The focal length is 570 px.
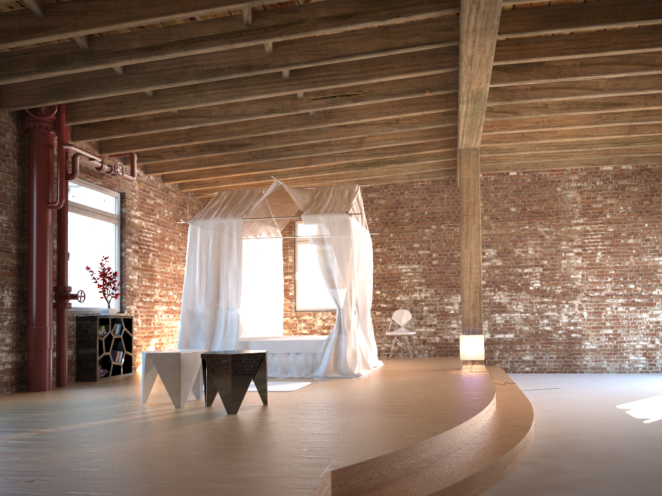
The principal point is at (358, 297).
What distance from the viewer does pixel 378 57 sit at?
612 cm

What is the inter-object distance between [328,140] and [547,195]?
4.53 meters

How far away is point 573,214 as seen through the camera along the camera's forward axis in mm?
10291

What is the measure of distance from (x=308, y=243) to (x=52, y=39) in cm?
661

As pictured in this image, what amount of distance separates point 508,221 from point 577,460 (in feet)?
22.7

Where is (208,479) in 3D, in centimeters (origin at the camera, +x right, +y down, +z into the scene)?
(-72, 88, 274)

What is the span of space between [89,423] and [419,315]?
7.16 m

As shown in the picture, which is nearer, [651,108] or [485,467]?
[485,467]

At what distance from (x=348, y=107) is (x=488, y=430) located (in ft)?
15.2

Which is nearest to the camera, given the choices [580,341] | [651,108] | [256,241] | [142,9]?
[142,9]

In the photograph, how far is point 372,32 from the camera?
5539 millimetres

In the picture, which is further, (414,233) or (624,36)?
(414,233)

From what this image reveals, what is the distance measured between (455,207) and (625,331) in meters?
3.75

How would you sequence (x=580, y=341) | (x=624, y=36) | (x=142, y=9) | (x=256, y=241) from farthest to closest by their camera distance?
(x=580, y=341), (x=256, y=241), (x=624, y=36), (x=142, y=9)

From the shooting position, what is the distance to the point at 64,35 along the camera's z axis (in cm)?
479

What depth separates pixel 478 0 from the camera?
4255mm

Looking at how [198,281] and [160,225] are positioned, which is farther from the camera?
[160,225]

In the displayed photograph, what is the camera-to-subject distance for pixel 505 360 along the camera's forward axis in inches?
410

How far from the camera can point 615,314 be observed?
10128 millimetres

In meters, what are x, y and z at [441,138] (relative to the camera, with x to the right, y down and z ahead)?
(1.20, -2.32, 8.33)

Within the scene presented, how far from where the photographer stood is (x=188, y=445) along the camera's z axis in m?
3.48

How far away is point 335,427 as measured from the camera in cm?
400

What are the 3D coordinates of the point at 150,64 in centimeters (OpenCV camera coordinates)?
(-218, -242, 591)
